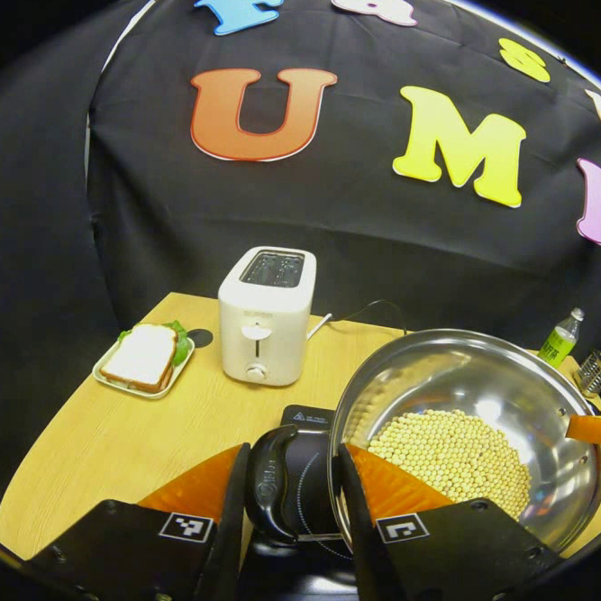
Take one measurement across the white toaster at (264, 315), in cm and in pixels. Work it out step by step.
Physical span ≈ 11.0 cm
Edge pixels: (219, 310), (308, 320)
Span in pixels = √((308 − 219)² + (320 − 310)²) = 90 px
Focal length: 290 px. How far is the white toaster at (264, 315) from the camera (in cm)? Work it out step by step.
Distance = focal length × physical span / span in pixels = 290 × 11.0 / 90 = 35.4 cm
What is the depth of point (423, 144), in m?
0.463
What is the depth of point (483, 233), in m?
0.551
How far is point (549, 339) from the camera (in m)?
0.416
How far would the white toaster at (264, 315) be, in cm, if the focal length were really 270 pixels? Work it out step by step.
Distance = focal length × physical span / span in pixels = 270 × 11.0 / 90 = 33.0 cm
